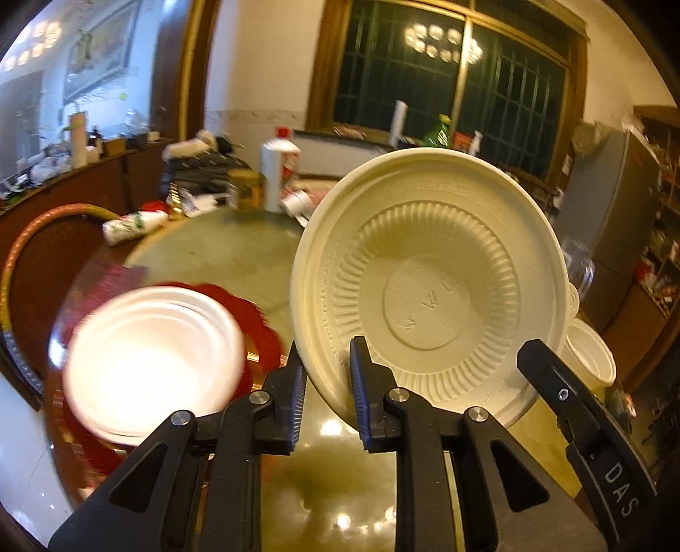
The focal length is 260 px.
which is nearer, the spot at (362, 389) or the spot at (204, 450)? The spot at (204, 450).
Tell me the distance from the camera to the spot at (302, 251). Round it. Approx. 0.11 meters.
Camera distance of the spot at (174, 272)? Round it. Approx. 0.36 meters.
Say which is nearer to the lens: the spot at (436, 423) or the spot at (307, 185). The spot at (436, 423).
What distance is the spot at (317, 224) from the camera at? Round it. Approx. 0.11 meters.
